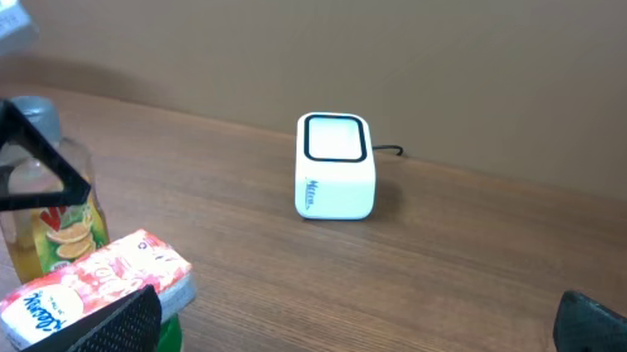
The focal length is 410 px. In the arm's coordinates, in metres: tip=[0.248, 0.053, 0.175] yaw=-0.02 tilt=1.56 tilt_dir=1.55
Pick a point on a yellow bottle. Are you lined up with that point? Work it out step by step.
Yellow bottle: at (52, 235)
Where the gripper would land if it went straight down: below the image
Error right in the image ≈ -0.192 m
Error up in the image ≈ 0.145 m
Image right, in the arm's axes = (cos(yaw), sin(yaw)) = (cos(-0.02), sin(-0.02)) = (1.000, -0.020)
Image up, in the arm's axes = (-sin(yaw), cos(yaw)) = (0.020, 1.000)
Move = error right × image right + error up × image up = -0.192 × (1.000, -0.020) + 0.145 × (0.020, 1.000) = (-0.189, 0.149) m
Target = tip + move = (0.248, 0.053) + (-0.189, 0.149) = (0.059, 0.202) m
Length of the move = √((-0.189)² + 0.149²) = 0.241 m
Lined up (within 0.02 m)? 0.241 ≥ 0.02, so no
